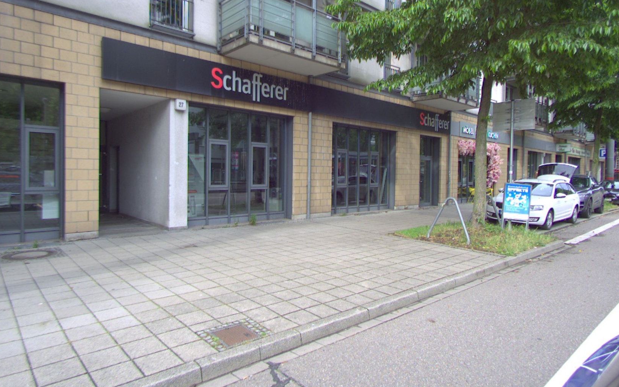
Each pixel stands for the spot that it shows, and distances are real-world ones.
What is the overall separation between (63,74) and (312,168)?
6.86 metres

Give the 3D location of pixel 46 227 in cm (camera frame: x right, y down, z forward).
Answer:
(-520, 65, 720)

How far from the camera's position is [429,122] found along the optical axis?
16.0 m

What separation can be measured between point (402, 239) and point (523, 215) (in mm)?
3715

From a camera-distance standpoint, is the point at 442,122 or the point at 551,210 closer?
the point at 551,210

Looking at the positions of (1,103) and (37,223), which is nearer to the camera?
(37,223)

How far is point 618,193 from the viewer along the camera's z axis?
2177cm

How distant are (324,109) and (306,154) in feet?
4.88

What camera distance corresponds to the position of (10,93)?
802 cm

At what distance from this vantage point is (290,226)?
9709 millimetres

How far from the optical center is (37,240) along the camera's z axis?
6.57m

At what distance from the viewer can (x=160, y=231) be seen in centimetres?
845

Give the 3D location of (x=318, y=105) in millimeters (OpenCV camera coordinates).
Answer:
(253, -2542, 11276)

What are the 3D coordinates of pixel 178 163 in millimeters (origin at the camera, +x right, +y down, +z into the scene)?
(-3091, -686, 8691)

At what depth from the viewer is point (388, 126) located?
14161 mm

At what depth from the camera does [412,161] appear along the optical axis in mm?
15413

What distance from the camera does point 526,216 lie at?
388 inches

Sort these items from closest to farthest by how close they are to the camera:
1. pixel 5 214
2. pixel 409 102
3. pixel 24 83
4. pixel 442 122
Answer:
pixel 24 83 < pixel 5 214 < pixel 409 102 < pixel 442 122

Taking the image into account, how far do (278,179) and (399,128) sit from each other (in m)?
5.72

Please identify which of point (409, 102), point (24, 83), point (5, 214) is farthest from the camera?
point (409, 102)

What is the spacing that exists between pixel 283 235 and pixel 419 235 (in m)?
3.16

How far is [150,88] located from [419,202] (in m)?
11.4

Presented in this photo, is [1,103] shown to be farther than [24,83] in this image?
Yes
